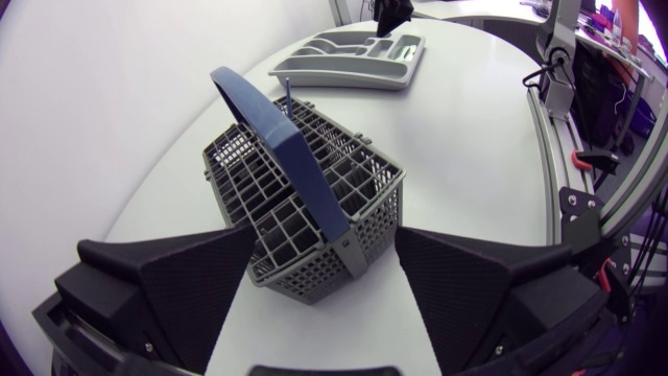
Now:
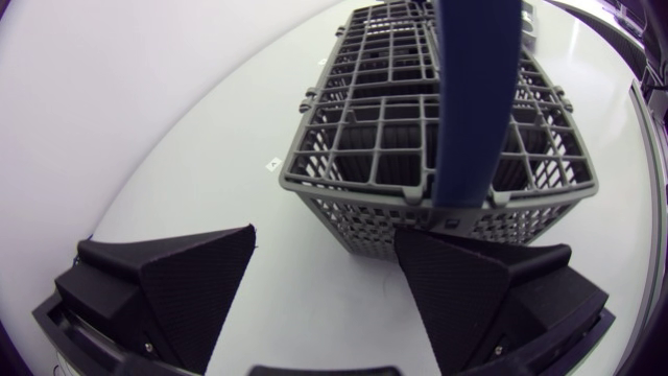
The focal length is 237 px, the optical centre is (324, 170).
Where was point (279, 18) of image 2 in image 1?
[197, 97]
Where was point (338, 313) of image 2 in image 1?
[238, 334]
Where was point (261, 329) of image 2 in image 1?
hidden
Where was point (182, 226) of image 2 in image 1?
hidden
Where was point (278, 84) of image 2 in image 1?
[196, 168]
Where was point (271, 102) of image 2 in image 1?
[191, 187]
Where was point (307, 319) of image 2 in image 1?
[222, 338]
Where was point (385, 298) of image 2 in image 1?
[262, 322]
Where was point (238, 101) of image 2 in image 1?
[169, 185]
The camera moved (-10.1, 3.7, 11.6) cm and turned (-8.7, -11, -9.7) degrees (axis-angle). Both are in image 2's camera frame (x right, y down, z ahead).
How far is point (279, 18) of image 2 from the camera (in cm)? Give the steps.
Match in image 1: (197, 97)
Lens distortion: too large to triangulate
Estimated depth ~ 57.0 cm
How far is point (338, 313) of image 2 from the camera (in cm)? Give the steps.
Match in image 1: (238, 334)
Lens distortion: too large to triangulate
Estimated depth ~ 16.5 cm
